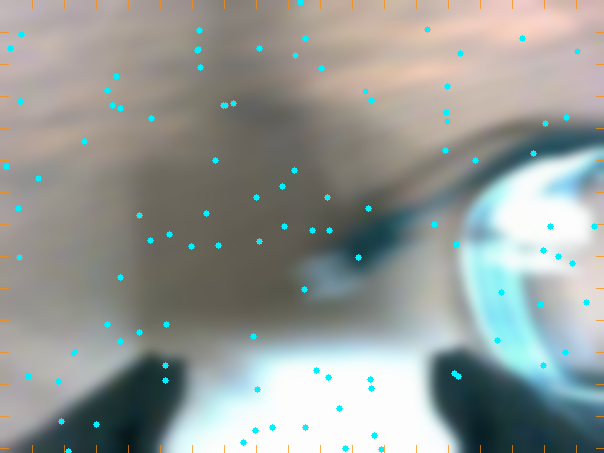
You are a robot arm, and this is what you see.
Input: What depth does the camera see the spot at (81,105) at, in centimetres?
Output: 15.2 centimeters
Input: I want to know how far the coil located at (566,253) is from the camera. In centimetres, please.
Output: 16.6 centimeters
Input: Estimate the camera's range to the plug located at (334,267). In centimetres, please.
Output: 15.5 centimeters
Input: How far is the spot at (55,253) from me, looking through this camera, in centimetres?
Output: 14.6 centimeters
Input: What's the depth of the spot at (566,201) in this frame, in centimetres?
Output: 16.8 centimeters
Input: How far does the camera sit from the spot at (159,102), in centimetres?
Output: 15.5 centimeters
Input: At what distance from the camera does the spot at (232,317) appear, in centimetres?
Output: 15.0 centimeters
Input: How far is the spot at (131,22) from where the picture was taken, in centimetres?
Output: 15.7 centimeters
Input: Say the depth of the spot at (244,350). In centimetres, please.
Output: 14.9 centimeters
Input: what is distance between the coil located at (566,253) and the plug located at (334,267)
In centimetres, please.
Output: 9.7 centimeters
